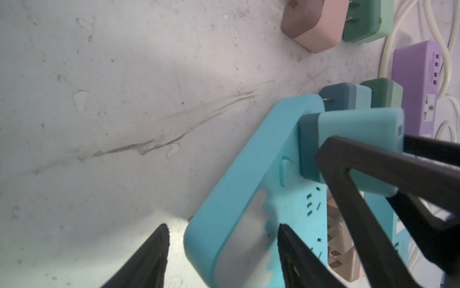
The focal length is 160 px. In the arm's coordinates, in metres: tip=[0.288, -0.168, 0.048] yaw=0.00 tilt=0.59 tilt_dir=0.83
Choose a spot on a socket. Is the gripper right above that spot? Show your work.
Socket: pixel (238, 189)
Going straight down, the gripper lands at: (225, 235)
Error right in the picture: about 0.008 m
Error up in the picture: about 0.024 m
Picture right, in the arm's axes = (cos(yaw), sin(yaw)) = (cos(0.00), sin(0.00)) = (1.000, 0.000)
Picture up, in the arm's axes = (-sin(yaw), cos(yaw)) = (0.000, 1.000)
Move = error right * picture right + error up * picture up = 0.008 * (1.000, 0.000) + 0.024 * (0.000, 1.000) = (0.008, 0.024) m
Target = tip + move = (0.288, -0.168) + (0.008, 0.024) = (0.296, -0.144) m
Distance to move = sqrt(0.008^2 + 0.024^2) = 0.025 m
Lined up (within 0.02 m)? 0.025 >= 0.02, so no
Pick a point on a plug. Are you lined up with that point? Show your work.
Plug: pixel (348, 134)
Going straight down, the gripper lands at: (225, 235)
Error right in the picture: about 0.056 m
Error up in the picture: about 0.054 m
Picture right, in the arm's axes = (cos(yaw), sin(yaw)) = (cos(0.00), sin(0.00)) = (1.000, 0.000)
Picture up, in the arm's axes = (-sin(yaw), cos(yaw)) = (0.000, 1.000)
Move = error right * picture right + error up * picture up = 0.056 * (1.000, 0.000) + 0.054 * (0.000, 1.000) = (0.056, 0.054) m
Target = tip + move = (0.288, -0.168) + (0.056, 0.054) = (0.344, -0.114) m
Distance to move = sqrt(0.056^2 + 0.054^2) = 0.078 m
Lined up (within 0.02 m)? 0.078 >= 0.02, so no
